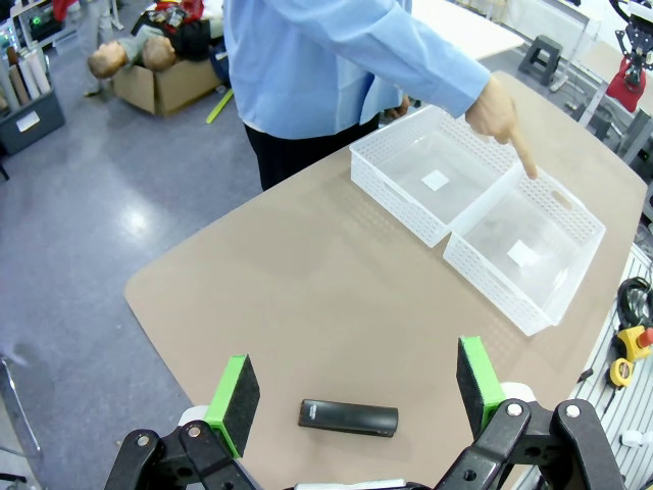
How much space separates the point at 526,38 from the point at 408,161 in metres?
4.28

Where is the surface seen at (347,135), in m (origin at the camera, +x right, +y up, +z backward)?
(0.046, 0.267, -0.823)

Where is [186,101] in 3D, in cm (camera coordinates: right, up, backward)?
(-88.9, 94.3, -208.6)

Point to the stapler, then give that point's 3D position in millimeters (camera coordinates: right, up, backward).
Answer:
[347,417], at (23, -191, -400)

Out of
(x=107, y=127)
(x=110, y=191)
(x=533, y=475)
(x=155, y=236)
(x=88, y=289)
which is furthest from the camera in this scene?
(x=107, y=127)

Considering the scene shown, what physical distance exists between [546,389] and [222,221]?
57.8 cm

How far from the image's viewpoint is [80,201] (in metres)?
1.69

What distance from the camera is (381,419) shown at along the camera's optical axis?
1.305 feet

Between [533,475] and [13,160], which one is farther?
[13,160]

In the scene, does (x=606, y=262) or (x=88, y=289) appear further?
(x=88, y=289)

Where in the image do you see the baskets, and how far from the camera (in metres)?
(393,188), 0.567 metres

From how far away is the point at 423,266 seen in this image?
1.876 ft

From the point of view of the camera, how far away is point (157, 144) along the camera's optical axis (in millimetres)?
1947

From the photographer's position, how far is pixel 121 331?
53.20 inches

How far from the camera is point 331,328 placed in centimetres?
50.3

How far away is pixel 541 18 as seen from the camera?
319.0 cm

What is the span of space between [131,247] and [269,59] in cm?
132.3

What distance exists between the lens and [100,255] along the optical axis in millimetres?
1533

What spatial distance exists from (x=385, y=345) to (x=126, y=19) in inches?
163.37
